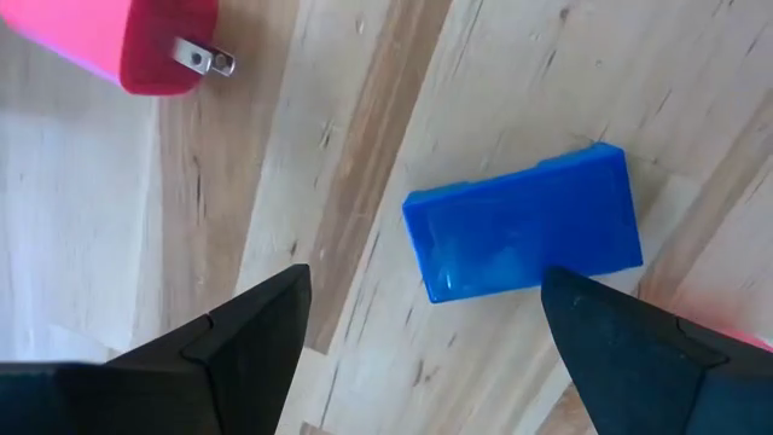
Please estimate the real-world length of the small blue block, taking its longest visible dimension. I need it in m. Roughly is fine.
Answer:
0.06 metres
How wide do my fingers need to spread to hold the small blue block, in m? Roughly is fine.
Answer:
0.03 metres
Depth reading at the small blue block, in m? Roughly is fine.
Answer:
0.11 metres
